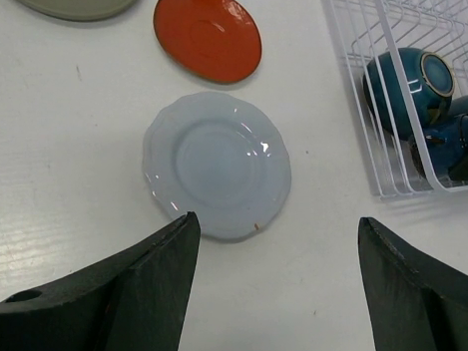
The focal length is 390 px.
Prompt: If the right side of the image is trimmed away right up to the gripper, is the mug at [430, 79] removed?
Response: Yes

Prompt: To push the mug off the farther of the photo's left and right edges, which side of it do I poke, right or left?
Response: Right

